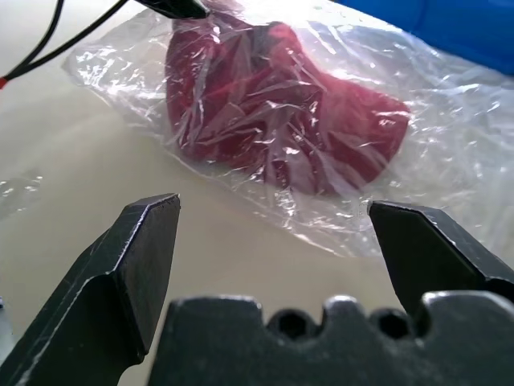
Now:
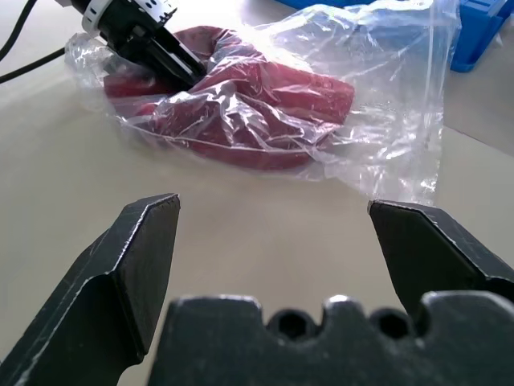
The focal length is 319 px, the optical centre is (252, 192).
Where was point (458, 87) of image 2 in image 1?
out of view
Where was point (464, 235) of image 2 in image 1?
on the gripper
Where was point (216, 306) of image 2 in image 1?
on the gripper
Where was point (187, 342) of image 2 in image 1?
on the gripper
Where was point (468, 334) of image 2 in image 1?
on the gripper
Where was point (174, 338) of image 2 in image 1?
on the gripper
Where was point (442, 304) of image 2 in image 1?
on the gripper
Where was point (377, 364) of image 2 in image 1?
on the gripper
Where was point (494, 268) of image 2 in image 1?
on the gripper
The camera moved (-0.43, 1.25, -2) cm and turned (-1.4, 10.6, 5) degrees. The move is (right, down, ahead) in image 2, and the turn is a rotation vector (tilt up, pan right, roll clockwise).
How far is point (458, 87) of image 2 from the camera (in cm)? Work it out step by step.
In image 1: out of view, so can't triangulate
Depth ≈ 28.7 cm
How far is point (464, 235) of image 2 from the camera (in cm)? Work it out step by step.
In image 1: it moves with the camera, so can't triangulate
Depth ≈ 6.8 cm
